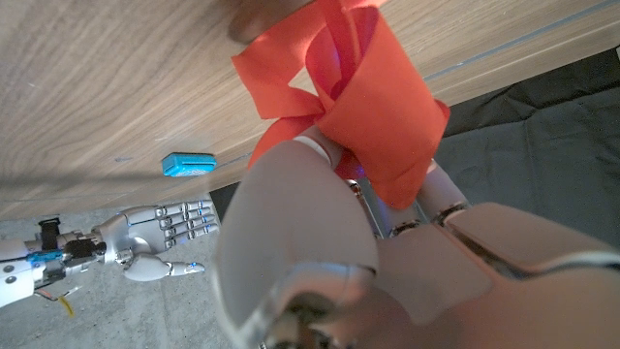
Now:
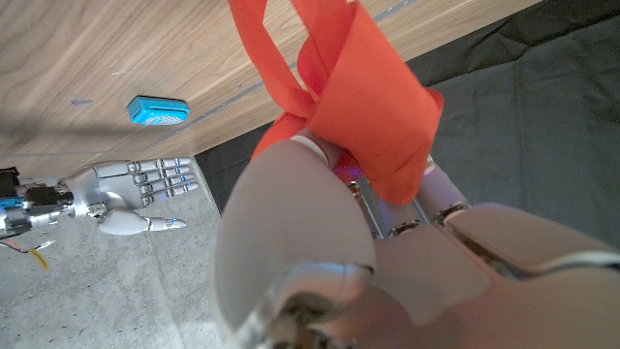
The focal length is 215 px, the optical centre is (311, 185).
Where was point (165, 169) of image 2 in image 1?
[188, 211]
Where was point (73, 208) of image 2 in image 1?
[103, 256]
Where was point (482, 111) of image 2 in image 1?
[494, 164]
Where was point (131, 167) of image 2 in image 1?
[158, 212]
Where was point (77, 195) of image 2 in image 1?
[108, 243]
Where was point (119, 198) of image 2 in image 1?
[145, 243]
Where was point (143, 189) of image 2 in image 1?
[167, 233]
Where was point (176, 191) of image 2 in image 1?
[197, 233]
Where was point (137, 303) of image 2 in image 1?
[139, 345]
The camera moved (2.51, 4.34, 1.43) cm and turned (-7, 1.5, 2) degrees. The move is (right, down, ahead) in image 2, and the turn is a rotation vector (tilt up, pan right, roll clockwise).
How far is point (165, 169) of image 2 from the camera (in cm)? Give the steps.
Same point in image 1: (188, 211)
Lens distortion: small
With the camera's turn undone = (188, 211) rotated by (7, -1.5, -2) degrees = (182, 189)
Disparity in y = 189 - 169 = 20 px
Pixels from centre = 189 - 185 = 4 px
Depth = (focal length * move down - pixels from centre * move ahead) / disparity = (215 * 4.34 - 4 * 1.43) / 20 = (933.1 - 5.72) / 20 = 927.38 / 20 = 46.4 cm
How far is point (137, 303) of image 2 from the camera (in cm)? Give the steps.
Same point in image 1: (139, 345)
Lens distortion: small, but non-square pixels can throw off triangulation
Depth by eye ≈ 72.6 cm
